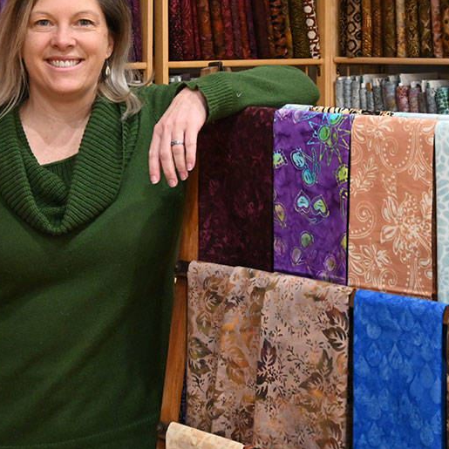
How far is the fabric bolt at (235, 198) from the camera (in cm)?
161.2
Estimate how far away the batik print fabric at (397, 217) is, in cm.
142.9
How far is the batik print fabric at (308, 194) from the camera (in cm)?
151.2
